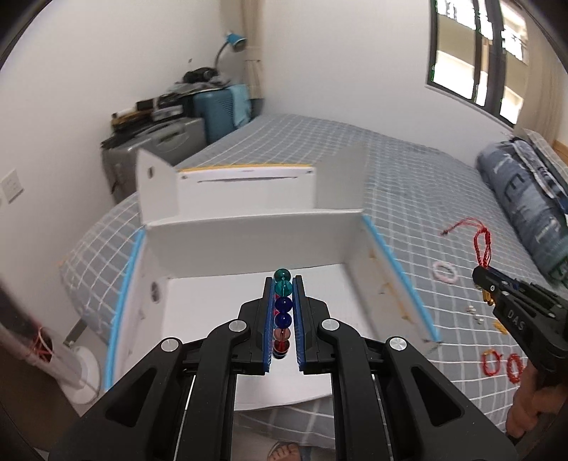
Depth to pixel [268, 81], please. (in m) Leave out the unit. 1.116
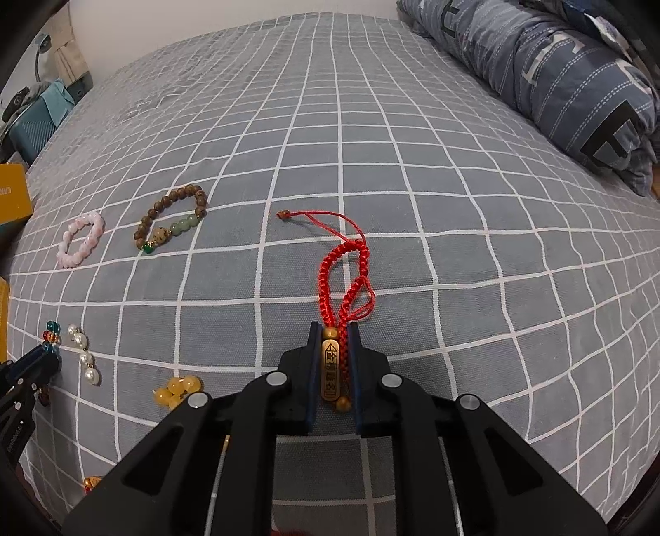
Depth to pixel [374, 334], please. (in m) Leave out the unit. 0.124
